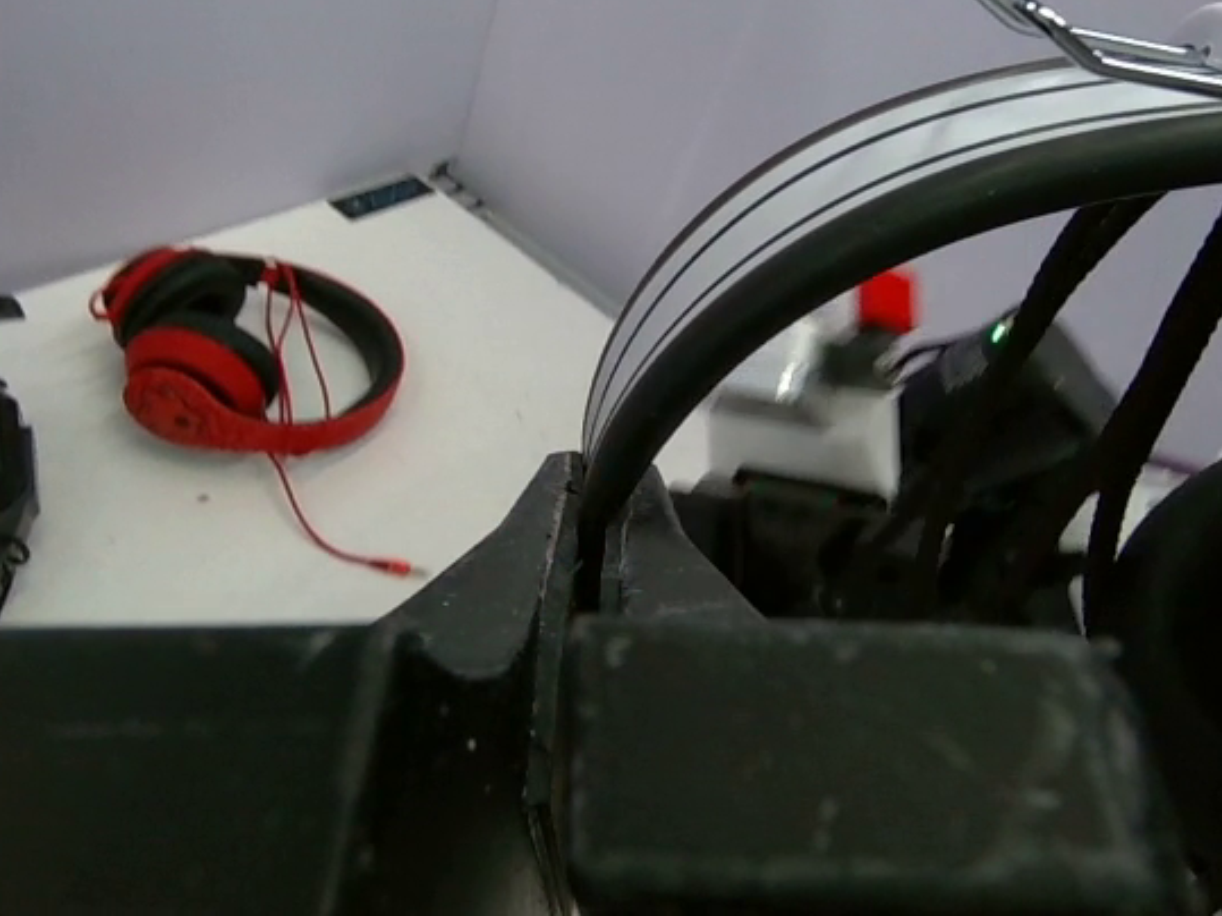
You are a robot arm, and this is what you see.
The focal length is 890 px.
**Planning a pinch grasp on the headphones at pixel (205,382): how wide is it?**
Just about 18.1 cm.

